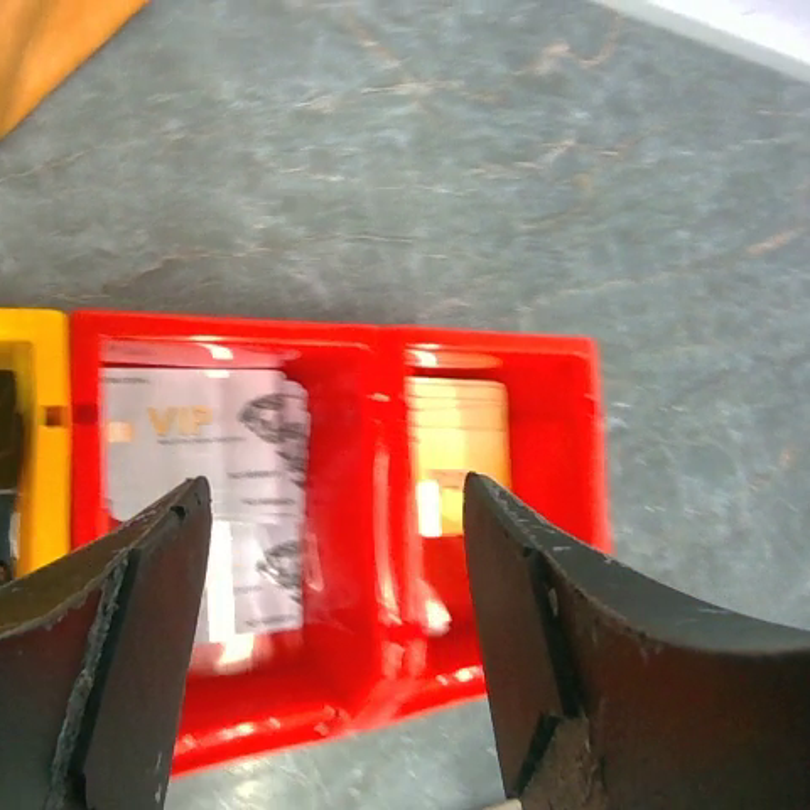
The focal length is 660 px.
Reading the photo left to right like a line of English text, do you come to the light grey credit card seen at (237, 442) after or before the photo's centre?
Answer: Before.
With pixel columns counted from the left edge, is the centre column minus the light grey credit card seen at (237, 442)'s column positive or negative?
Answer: Positive.
